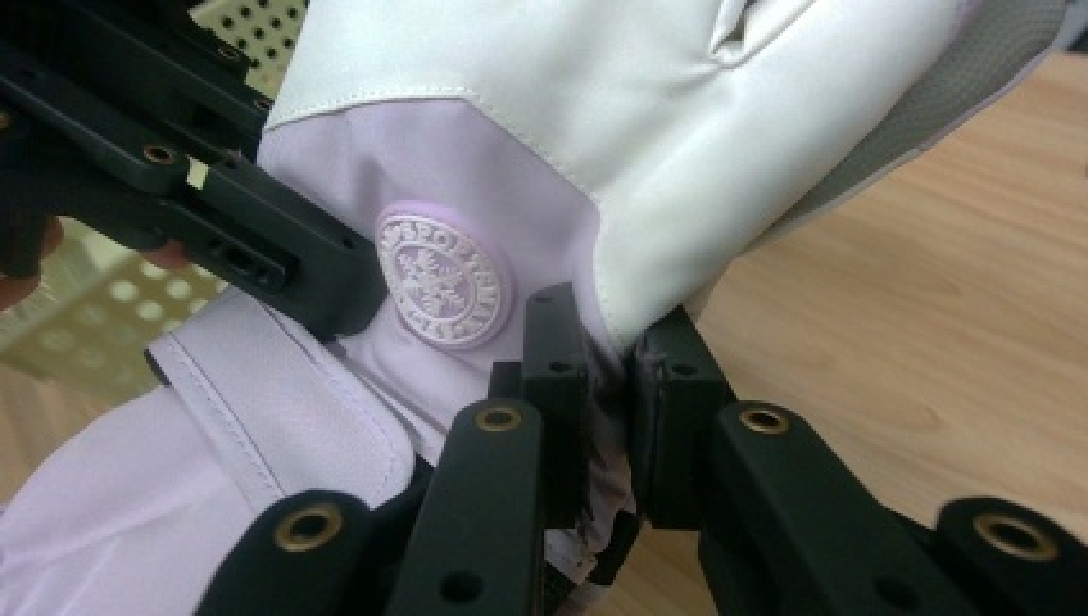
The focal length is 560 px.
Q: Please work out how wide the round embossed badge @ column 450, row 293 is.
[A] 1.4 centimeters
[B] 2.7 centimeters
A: B
